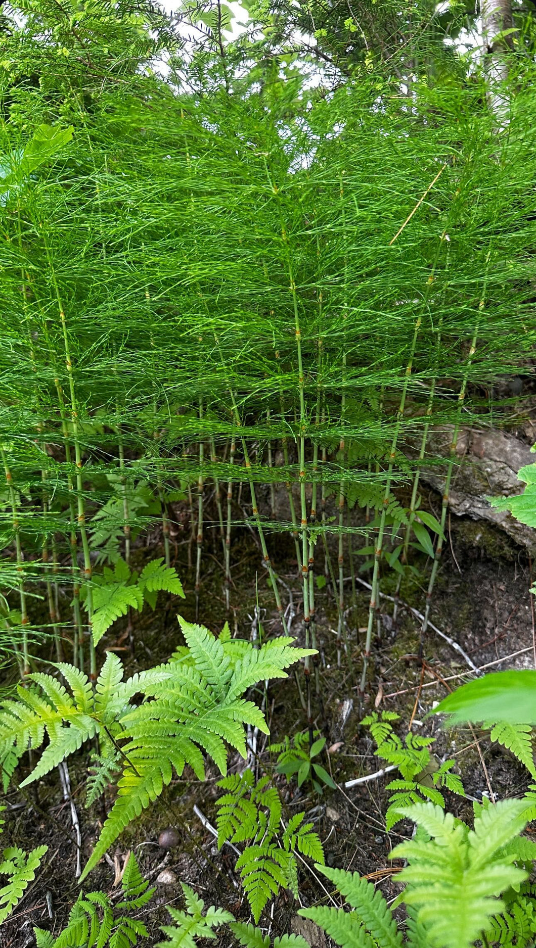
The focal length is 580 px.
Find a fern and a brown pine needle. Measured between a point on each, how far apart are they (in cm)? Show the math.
Fern: pixel (188, 721), depth ≈ 45.3 cm
Brown pine needle: pixel (417, 205), depth ≈ 47.6 cm
Offset across the image ≈ 45.3 cm
Depth offset = 47.6 - 45.3 = 2.3 cm
Straight-line distance = √(offset across the image² + depth offset²) = √(45.3² + 2.3²) = 45.4 cm
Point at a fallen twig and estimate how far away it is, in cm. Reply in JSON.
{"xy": [430, 625], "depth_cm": 70.2}
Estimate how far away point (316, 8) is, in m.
0.827
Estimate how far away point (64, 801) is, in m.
0.580
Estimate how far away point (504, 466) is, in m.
0.772
